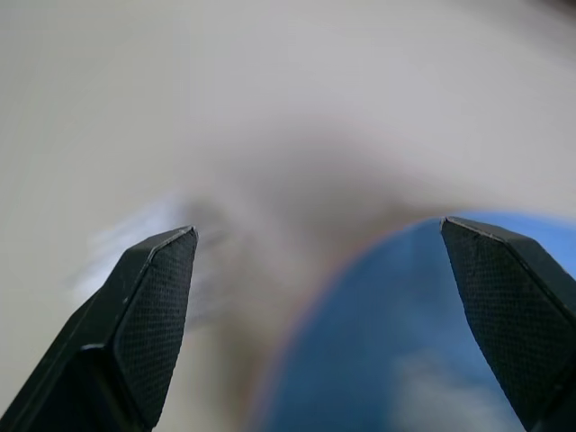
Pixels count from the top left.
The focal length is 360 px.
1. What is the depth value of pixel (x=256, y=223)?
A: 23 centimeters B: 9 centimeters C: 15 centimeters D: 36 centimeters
C
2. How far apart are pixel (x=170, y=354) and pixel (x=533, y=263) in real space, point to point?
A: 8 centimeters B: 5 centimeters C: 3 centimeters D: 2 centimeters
A
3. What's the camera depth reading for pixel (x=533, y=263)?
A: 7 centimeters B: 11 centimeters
A
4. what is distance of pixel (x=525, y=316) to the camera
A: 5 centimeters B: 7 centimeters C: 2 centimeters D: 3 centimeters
B
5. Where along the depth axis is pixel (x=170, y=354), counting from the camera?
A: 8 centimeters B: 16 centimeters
A
